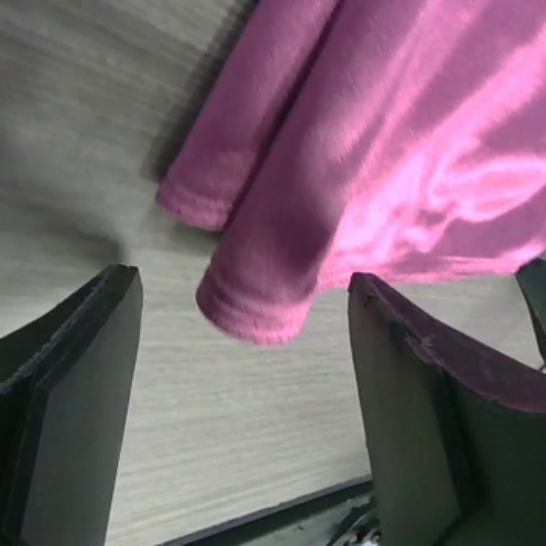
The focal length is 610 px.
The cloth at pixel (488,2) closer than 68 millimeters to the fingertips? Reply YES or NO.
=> NO
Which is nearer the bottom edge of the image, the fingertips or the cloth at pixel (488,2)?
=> the fingertips
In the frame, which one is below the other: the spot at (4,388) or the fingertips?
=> the spot at (4,388)
